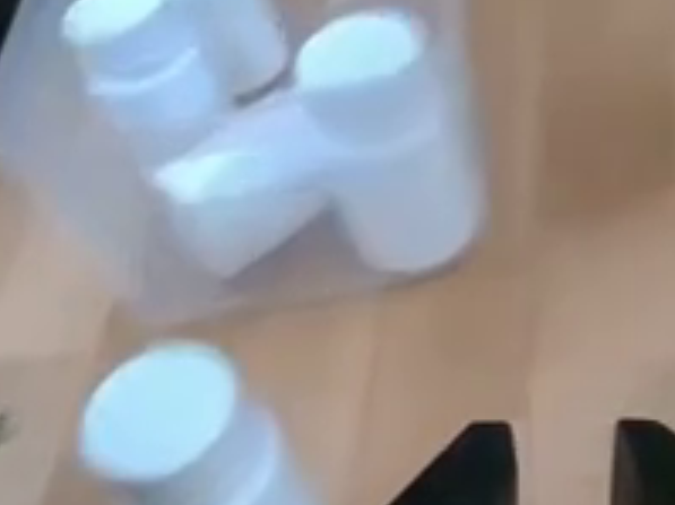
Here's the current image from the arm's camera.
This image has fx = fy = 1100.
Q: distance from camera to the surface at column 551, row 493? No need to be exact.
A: The depth is 0.27 meters.
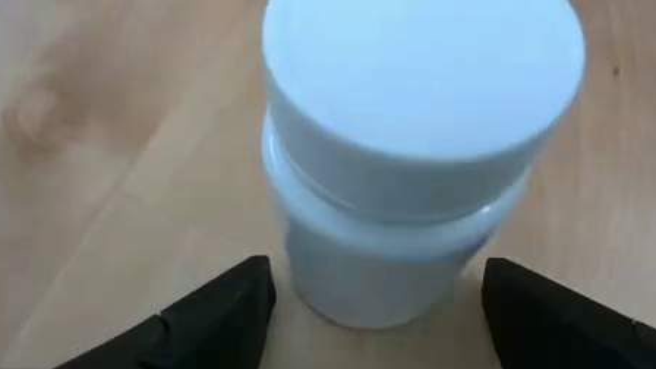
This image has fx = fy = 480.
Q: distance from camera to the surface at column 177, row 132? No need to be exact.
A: The depth is 0.12 meters.
